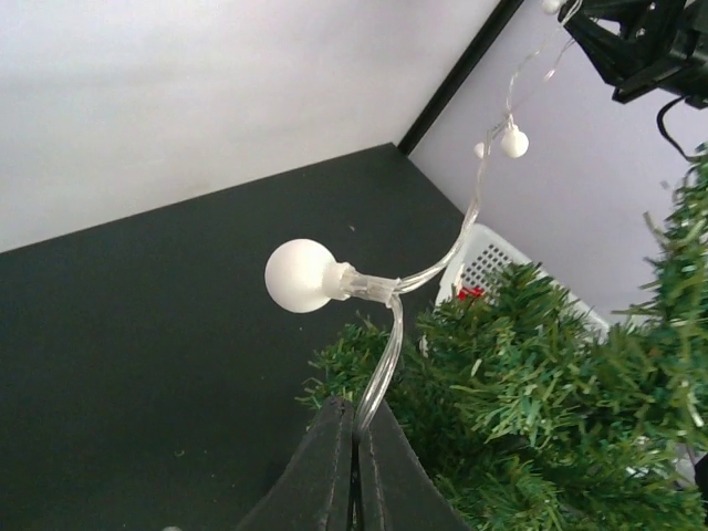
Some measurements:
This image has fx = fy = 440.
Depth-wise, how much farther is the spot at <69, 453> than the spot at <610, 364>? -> 179 mm
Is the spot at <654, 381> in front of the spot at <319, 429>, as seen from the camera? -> no
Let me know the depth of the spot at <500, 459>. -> 187 mm
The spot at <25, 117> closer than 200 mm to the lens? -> no
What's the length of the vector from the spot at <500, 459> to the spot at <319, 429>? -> 143 mm
